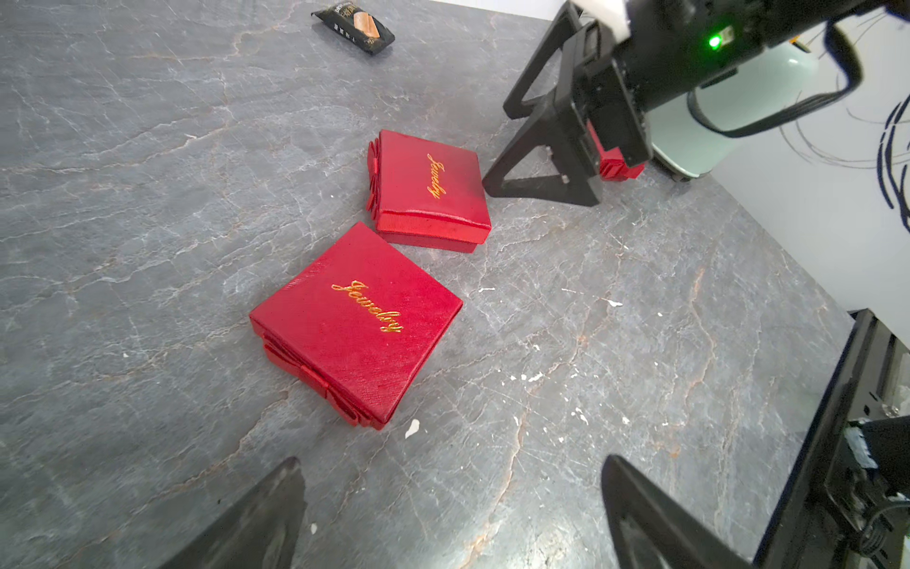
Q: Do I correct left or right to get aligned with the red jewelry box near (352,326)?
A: Left.
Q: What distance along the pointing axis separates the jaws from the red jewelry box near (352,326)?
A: 81 mm.
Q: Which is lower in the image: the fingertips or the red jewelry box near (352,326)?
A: The fingertips.
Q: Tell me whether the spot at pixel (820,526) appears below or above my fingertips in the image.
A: Below.
